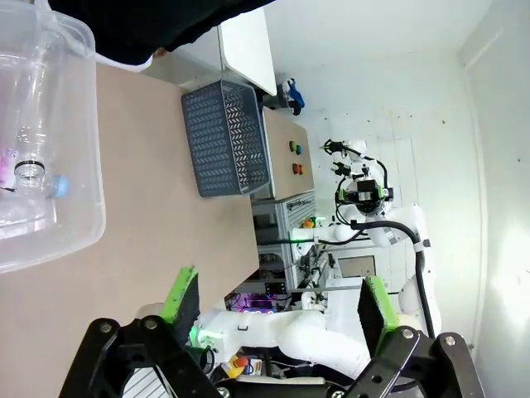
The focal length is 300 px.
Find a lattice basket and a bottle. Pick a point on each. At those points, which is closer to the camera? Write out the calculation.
Lattice basket: pixel (223, 136), depth: about 71.4 cm
Bottle: pixel (28, 171), depth: about 35.1 cm
Compare the depths: 35.1 < 71.4
Closer to the camera: bottle
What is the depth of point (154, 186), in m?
0.63
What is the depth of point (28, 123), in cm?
35.1
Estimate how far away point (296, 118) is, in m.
3.34
